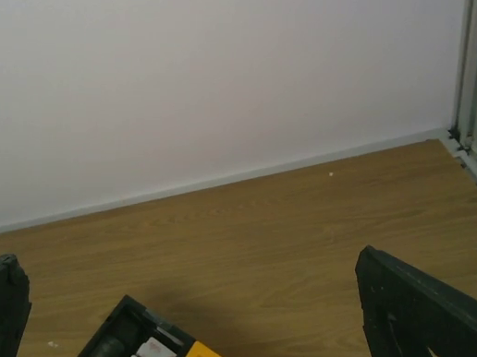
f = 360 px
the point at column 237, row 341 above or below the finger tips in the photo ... below
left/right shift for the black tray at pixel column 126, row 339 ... left: 8.4 cm
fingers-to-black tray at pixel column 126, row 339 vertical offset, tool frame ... down: 35.5 cm
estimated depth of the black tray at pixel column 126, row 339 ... 46.4 cm
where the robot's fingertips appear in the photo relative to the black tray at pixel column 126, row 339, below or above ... above
